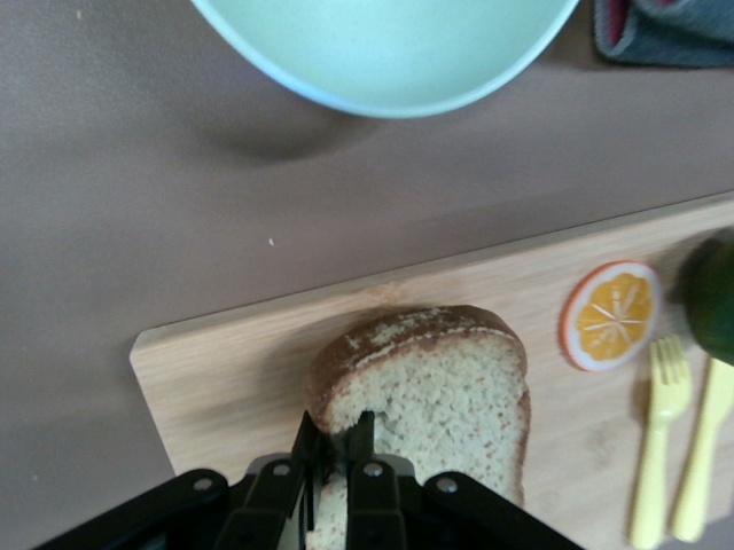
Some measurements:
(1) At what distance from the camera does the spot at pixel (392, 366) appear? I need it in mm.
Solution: 149 millimeters
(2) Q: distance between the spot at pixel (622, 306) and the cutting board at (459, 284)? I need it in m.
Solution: 0.087 meters
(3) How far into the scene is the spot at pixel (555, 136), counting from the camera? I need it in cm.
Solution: 19.5 centimeters
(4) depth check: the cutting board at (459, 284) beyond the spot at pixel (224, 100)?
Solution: Yes
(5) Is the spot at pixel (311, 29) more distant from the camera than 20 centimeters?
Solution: No
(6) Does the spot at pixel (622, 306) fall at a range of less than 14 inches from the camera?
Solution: Yes
